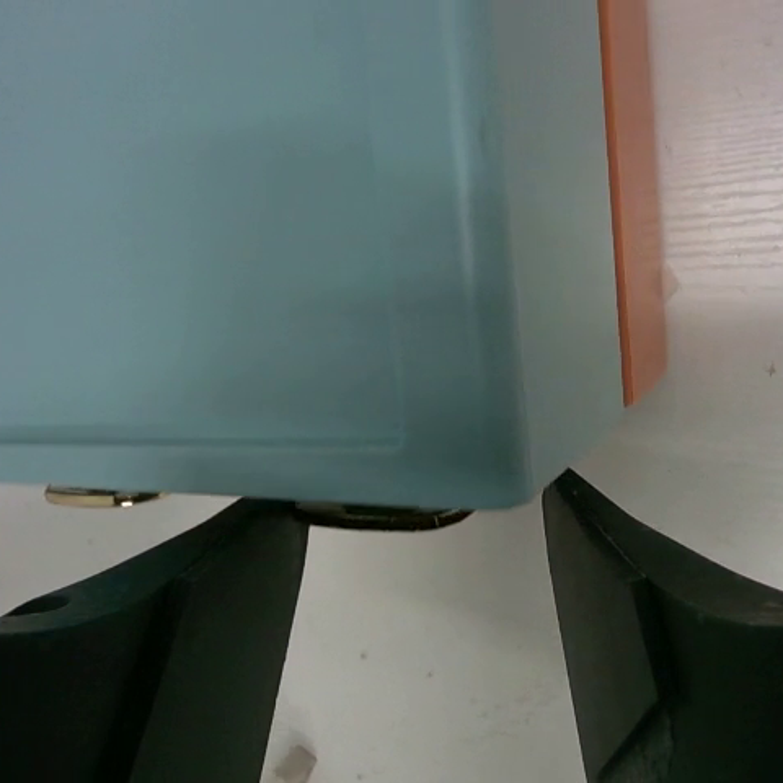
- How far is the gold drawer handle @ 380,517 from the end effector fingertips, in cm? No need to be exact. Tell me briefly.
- The gold drawer handle @ 380,517 is located 3 cm from the end effector's fingertips.
